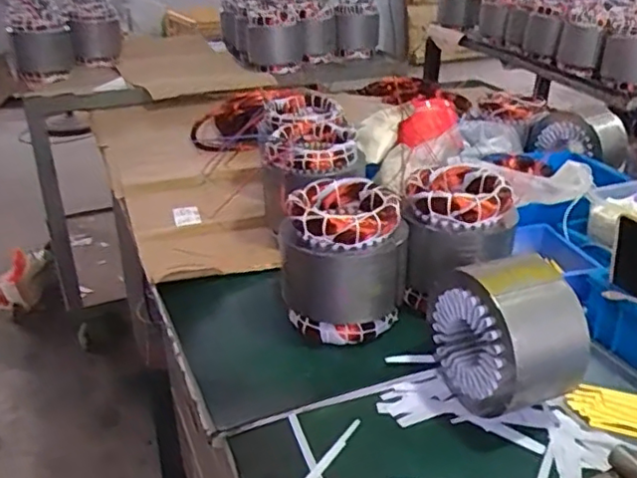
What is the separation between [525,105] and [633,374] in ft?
2.255

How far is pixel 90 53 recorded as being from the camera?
81.30 inches

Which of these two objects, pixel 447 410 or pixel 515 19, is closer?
pixel 447 410

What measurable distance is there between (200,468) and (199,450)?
0.098 feet

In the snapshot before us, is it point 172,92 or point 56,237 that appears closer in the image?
point 172,92

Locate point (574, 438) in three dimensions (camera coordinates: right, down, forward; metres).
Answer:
(0.263, 0.205, 0.639)

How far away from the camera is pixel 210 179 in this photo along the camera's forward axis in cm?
124.3

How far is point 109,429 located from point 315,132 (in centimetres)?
112.7

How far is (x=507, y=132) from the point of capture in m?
1.232

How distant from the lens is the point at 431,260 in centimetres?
78.5

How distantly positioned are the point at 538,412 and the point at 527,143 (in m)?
0.687

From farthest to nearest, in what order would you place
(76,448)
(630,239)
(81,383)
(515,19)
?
(515,19)
(81,383)
(76,448)
(630,239)

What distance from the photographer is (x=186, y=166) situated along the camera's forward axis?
4.152ft

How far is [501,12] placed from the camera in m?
2.109

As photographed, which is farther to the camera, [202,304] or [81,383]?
[81,383]

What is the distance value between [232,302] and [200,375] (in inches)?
6.04

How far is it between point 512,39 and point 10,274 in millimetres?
1961

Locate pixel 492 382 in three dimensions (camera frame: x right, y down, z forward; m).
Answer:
(0.172, 0.142, 0.616)

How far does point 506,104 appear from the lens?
49.50 inches

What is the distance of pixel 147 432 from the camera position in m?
1.697

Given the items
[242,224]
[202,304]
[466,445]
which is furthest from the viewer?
[242,224]

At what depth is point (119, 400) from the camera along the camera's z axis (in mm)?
1805

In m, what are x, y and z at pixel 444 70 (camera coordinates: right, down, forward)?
(0.555, -0.743, 2.745)
